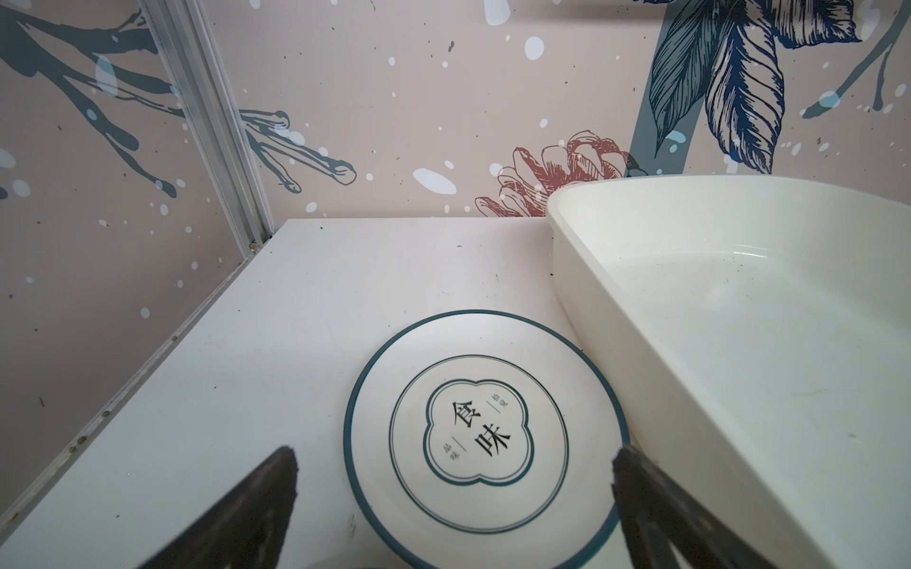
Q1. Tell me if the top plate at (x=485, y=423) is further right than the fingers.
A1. Yes.

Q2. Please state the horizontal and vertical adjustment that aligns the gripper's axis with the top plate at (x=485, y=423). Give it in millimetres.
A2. 24mm right, then 95mm down.

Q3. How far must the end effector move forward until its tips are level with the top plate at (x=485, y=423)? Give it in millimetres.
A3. ~93mm.

